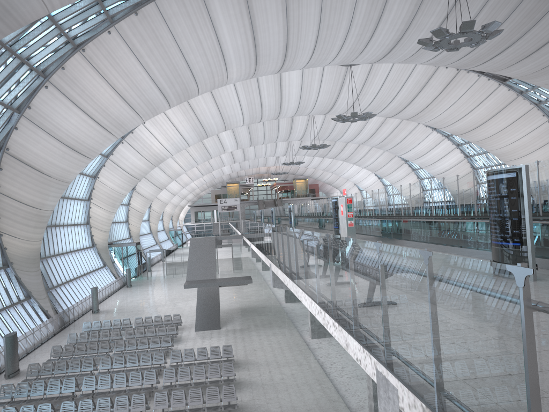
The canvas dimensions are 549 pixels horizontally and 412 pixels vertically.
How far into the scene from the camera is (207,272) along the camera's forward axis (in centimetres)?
2725

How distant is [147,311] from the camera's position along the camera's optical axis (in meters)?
33.5

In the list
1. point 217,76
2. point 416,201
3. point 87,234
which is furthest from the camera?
point 87,234

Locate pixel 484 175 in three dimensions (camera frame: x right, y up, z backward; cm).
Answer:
(603, 88, -1361)

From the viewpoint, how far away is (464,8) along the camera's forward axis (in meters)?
28.3

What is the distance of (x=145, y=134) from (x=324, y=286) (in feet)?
131

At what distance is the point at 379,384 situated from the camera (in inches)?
168

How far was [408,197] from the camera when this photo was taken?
19.2 m

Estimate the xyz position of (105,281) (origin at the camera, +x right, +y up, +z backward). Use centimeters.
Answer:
(-1591, -716, -4485)

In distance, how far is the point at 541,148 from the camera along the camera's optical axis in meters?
49.9

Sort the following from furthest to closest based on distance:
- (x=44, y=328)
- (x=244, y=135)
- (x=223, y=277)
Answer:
1. (x=244, y=135)
2. (x=223, y=277)
3. (x=44, y=328)

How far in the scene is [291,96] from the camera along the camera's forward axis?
1818 inches

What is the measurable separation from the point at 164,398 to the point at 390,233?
9.57 meters

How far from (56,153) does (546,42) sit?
1237 inches

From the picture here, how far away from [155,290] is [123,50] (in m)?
24.5

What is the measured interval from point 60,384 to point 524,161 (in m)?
50.8

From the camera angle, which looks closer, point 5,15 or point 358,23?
point 5,15

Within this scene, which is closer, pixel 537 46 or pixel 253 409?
pixel 253 409

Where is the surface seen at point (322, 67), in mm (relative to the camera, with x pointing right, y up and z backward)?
(4343, 12543, -43030)

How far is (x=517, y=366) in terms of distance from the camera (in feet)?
7.10

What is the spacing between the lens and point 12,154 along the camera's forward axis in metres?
25.8

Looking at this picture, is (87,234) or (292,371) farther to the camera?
(87,234)

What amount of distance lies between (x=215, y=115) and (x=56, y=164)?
19.9 m
